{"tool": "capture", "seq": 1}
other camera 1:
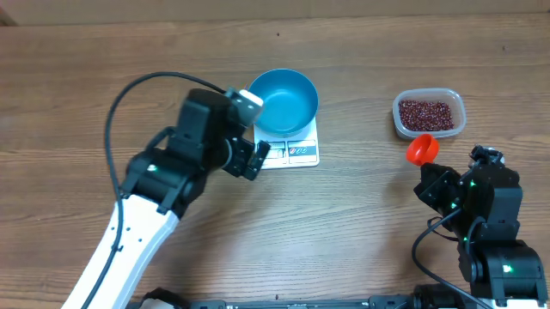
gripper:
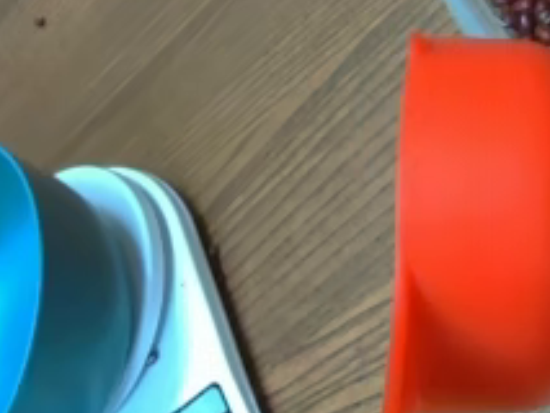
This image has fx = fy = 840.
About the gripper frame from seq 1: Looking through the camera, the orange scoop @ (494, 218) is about 3.6 in away.
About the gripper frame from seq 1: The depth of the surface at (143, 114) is 19.9 in.
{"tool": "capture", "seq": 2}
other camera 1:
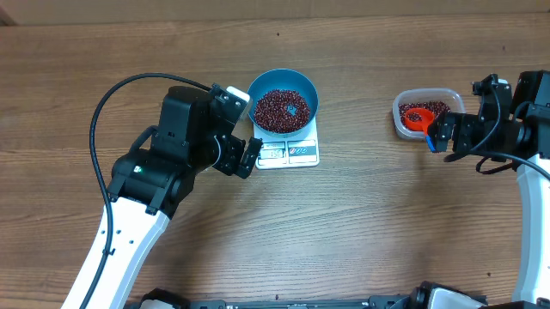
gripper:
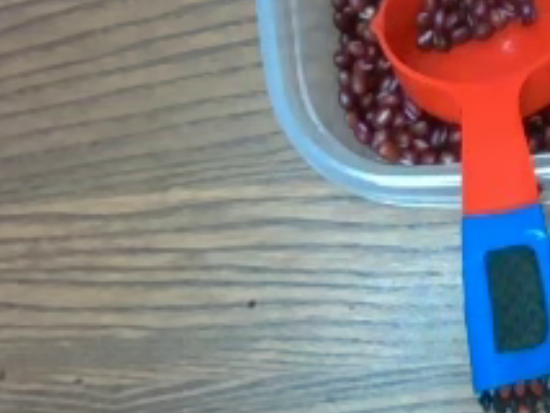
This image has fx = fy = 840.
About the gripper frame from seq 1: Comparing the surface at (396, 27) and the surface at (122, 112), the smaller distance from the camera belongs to the surface at (396, 27).
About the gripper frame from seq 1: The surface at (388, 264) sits 14.3 in from the camera.
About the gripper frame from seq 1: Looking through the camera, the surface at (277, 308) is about 15.7 in away.
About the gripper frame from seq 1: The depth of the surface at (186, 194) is 18.3 in.
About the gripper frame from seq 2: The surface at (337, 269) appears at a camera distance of 12.1 in.
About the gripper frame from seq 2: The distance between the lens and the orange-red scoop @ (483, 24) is 10.6 in.
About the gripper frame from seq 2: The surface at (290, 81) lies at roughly 9.5 in from the camera.
